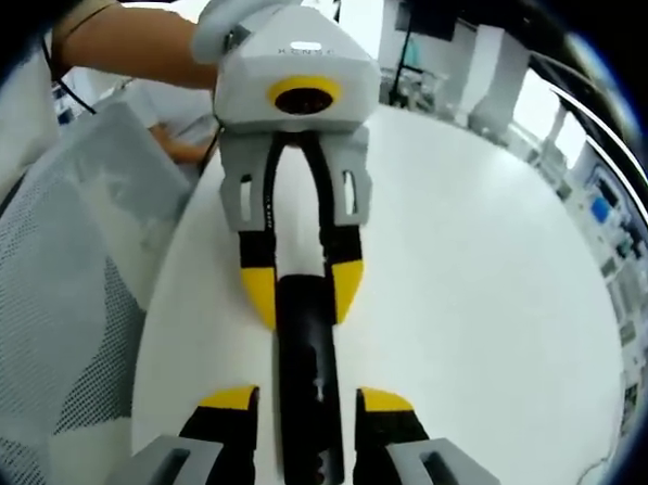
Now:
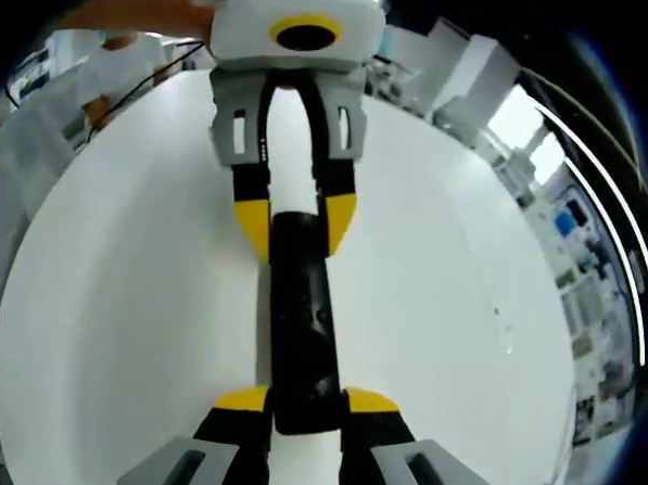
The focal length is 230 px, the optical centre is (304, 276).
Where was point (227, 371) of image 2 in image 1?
[480, 389]
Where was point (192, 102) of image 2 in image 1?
hidden
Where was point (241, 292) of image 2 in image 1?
[474, 331]
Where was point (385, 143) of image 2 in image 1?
[482, 178]
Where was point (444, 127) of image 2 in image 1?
[481, 131]
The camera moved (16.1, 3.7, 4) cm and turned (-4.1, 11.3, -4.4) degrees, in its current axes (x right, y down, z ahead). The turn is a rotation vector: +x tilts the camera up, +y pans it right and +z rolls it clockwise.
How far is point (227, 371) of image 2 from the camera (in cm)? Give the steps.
In image 1: (480, 389)
Lens distortion: too large to triangulate
Depth by eye ≈ 12.9 cm
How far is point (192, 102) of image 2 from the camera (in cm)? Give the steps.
In image 1: hidden, so can't triangulate
Depth by eye ≈ 27.8 cm
